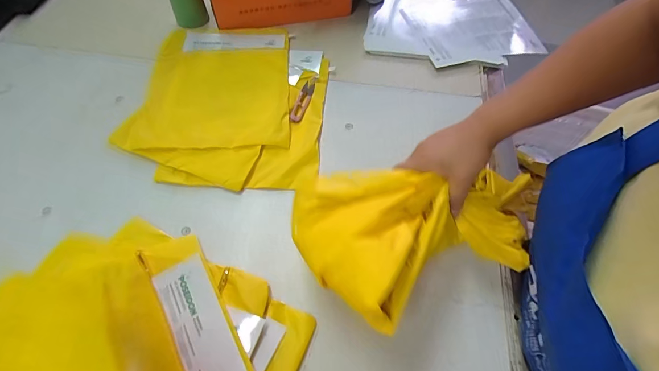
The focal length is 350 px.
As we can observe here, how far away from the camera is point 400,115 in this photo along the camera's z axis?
665mm

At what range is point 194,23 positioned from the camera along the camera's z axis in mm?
762

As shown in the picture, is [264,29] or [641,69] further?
[264,29]

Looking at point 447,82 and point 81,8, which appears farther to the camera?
point 81,8

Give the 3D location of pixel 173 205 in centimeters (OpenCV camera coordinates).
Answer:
(-24.4, 3.2, 54.4)

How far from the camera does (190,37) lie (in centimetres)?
71.7

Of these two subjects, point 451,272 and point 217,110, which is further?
point 217,110

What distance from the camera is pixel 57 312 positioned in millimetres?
424

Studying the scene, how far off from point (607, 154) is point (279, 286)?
0.389 meters

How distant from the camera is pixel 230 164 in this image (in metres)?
0.567

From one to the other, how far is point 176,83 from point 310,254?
47.3 centimetres

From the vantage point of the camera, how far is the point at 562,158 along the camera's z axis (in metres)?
0.279

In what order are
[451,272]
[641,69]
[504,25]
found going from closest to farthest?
[641,69] < [451,272] < [504,25]

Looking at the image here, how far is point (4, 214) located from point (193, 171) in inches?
10.88

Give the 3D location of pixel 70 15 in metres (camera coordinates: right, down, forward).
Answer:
(-0.647, -0.427, 0.869)

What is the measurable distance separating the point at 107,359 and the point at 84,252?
0.152 m

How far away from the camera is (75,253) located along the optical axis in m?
0.466

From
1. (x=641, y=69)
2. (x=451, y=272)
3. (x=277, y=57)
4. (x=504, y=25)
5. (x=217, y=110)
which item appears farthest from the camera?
(x=504, y=25)

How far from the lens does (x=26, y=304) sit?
1.416 ft

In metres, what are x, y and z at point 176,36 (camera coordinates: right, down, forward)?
(-0.319, -0.312, 0.724)

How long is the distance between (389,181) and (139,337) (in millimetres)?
351

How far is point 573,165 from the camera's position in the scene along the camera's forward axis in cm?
26.2

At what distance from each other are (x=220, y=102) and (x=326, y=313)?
418 mm
